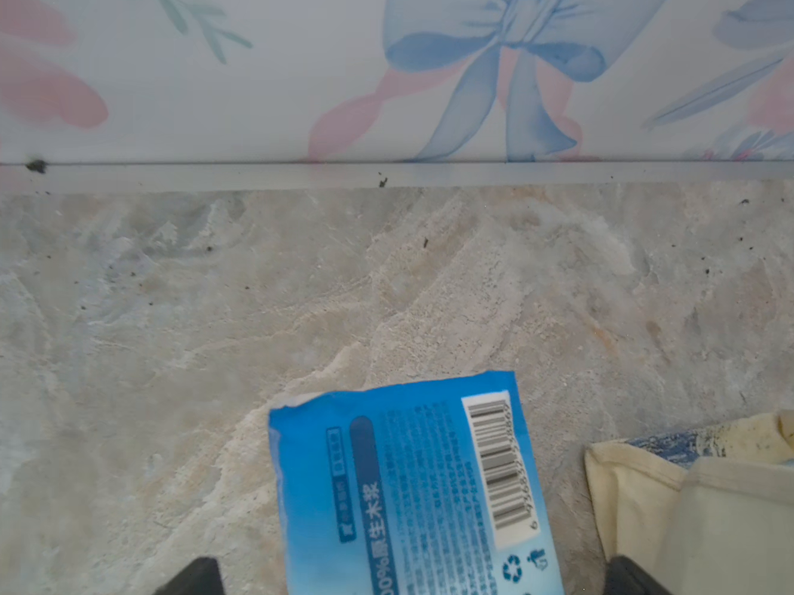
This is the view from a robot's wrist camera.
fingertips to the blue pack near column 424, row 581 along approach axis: 17 mm
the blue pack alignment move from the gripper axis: 3 mm right, 28 mm down
